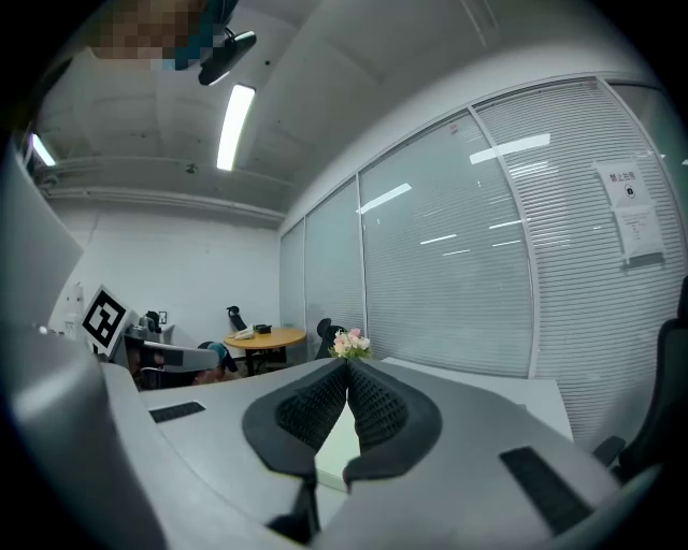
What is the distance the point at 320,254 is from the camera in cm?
195.5

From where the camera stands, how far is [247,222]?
2.981m

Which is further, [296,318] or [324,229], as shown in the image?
[296,318]

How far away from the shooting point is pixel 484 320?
705 millimetres

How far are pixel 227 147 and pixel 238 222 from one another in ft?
5.688

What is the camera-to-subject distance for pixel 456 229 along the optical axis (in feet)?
2.765

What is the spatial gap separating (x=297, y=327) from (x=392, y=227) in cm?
201.0

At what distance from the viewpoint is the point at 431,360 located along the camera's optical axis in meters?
0.904

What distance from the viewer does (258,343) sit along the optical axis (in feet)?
5.104

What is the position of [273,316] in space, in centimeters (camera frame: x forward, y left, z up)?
(304.9, 143.4, -78.0)

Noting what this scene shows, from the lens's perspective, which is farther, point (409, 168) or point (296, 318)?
point (296, 318)

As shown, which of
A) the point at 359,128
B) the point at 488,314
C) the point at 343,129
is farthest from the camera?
the point at 343,129

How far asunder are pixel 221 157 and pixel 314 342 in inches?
106.11

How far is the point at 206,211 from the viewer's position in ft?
8.275

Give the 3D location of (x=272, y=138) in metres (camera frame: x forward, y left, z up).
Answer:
(2.097, 1.221, 2.335)

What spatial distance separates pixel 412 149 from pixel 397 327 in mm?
1392

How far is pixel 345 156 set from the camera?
5.508ft
